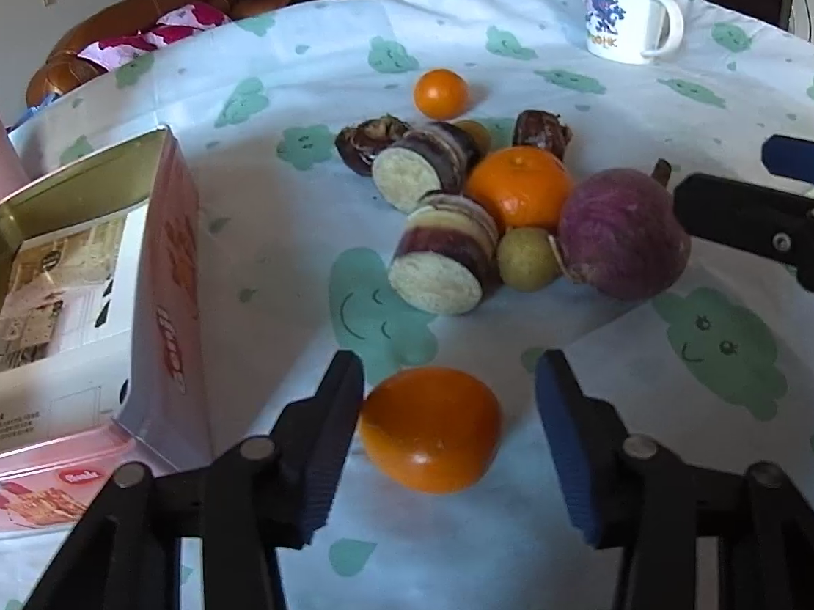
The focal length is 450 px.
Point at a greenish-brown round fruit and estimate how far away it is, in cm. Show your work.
Pixel: (528, 265)
Edge pixels: (516, 229), (536, 290)
Span in the image = sqrt((536 - 516)^2 + (290 - 229)^2) = 64 px
Actual span: about 2.4 cm
Distance from the camera = focal length * actual span / span in the image = 450 * 2.4 / 64 = 16.9 cm
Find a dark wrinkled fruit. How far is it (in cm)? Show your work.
Pixel: (365, 139)
Edge pixels: (346, 164), (388, 115)
Span in the image = sqrt((388 - 346)^2 + (164 - 115)^2) = 65 px
Actual span: about 3.5 cm
Distance from the camera = focal length * actual span / span in the image = 450 * 3.5 / 65 = 24.2 cm
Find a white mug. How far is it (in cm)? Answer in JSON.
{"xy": [630, 4], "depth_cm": 35.7}
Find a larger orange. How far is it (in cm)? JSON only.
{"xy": [430, 424], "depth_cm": 9.6}
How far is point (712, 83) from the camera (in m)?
0.363
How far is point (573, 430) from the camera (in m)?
0.082
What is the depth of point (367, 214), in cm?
21.9
